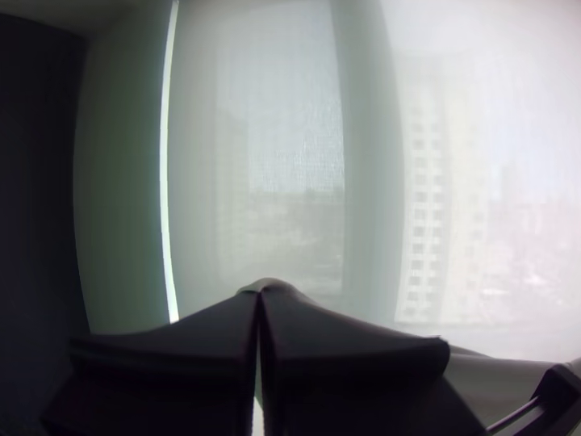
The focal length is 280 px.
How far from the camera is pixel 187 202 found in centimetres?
68.7

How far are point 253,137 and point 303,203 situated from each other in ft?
0.622

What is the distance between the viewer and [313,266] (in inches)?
24.14

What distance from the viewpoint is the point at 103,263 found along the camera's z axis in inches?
33.18

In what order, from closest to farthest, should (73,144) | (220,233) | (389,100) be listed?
(389,100) → (220,233) → (73,144)

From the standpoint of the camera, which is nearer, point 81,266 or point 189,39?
point 189,39

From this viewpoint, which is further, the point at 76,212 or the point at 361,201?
the point at 76,212

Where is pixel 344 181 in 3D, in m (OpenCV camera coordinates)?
(0.114, -0.077, 0.579)

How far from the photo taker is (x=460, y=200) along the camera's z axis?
52.0 cm

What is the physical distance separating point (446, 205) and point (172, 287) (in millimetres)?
747

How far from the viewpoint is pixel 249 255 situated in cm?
65.1

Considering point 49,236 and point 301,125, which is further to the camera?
point 49,236

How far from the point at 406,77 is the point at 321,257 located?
1.446ft

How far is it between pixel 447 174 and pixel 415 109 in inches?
6.00

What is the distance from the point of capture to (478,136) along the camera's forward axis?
48.8cm

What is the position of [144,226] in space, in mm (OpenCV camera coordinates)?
(-437, 24, 752)

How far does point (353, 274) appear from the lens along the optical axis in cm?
59.1

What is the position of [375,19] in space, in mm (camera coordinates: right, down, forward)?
(212, -454, 503)

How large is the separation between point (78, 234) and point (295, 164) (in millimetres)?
927

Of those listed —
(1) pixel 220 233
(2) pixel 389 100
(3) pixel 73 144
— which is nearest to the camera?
(2) pixel 389 100

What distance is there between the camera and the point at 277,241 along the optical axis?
2.065 feet

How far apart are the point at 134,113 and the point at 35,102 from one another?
1.487 ft

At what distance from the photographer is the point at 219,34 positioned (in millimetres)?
611
